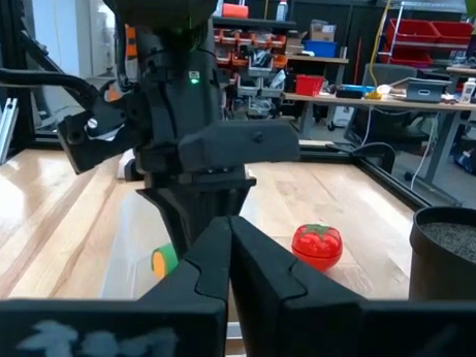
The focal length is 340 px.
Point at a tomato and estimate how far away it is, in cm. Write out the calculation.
Position in the image: (318, 239)
Opposite edges: (296, 231), (340, 257)
Apparent size = √((340 - 296)² + (257 - 231)²) = 51 px
Real size ≈ 5.3 cm
Depth = focal length · real size / apparent size = 340 · 5.3 / 51 = 35.3 cm
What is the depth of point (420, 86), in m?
2.07
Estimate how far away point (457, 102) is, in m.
2.14
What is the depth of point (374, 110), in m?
2.34
